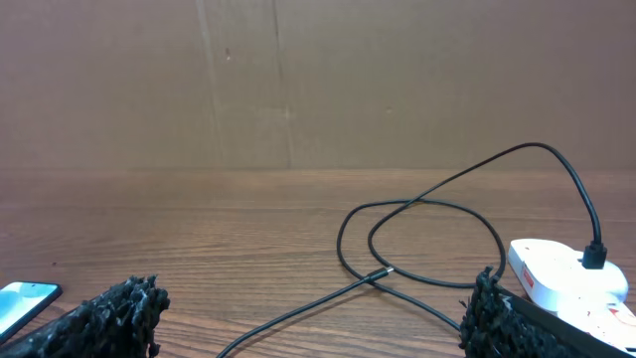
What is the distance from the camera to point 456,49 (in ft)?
1.74

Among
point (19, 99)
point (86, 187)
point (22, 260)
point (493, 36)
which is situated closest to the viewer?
point (22, 260)

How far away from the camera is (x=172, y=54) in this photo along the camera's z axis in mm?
616

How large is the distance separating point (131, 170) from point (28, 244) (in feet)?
0.91

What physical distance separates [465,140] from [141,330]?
604 mm

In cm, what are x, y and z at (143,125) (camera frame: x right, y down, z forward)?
(-36.8, -11.1, 68.8)

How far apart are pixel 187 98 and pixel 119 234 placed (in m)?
0.29

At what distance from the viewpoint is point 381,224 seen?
455mm

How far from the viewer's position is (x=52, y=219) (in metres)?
0.55

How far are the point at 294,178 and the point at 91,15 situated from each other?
49.9 centimetres

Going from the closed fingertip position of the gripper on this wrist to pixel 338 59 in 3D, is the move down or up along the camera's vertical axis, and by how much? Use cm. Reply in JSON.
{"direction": "up", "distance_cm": 24.4}

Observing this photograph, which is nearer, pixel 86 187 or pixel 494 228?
pixel 494 228

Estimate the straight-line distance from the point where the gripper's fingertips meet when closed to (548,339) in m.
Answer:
0.06

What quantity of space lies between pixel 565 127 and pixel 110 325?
2.246 ft

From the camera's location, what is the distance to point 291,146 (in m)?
0.65

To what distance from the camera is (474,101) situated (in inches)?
21.95

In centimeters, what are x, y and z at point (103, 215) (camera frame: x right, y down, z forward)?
(-36.0, 6.4, 54.5)

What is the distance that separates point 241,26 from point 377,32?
0.24 metres

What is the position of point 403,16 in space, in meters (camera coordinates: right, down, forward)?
(0.145, -0.264, 0.525)

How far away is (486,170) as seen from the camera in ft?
1.93

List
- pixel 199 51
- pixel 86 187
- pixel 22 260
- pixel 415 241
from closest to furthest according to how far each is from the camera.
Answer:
pixel 415 241 < pixel 22 260 < pixel 199 51 < pixel 86 187

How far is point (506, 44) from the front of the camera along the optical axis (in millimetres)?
515

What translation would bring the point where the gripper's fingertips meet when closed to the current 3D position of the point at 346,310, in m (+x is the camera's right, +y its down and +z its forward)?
(0.031, 0.098, 0.228)

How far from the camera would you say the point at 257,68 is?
1.964 ft

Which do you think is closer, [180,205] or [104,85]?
[180,205]

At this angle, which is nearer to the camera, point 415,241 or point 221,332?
point 221,332

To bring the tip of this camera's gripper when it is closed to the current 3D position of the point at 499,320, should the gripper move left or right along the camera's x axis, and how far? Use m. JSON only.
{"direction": "right", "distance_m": 0.046}
